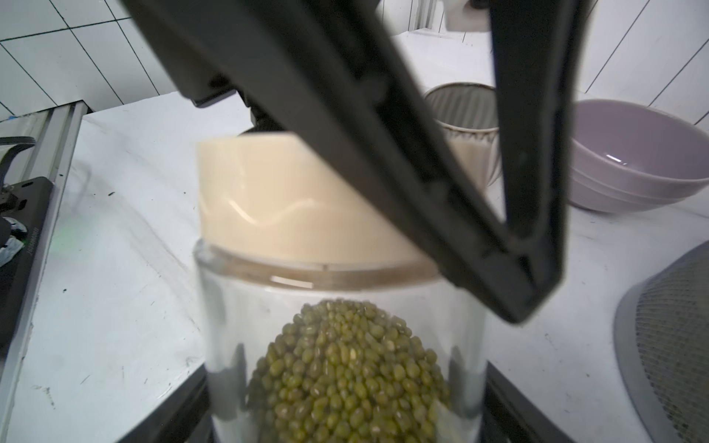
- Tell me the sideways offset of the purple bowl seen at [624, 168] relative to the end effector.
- right: 0.214 meters
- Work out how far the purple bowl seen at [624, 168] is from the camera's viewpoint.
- 0.190 meters
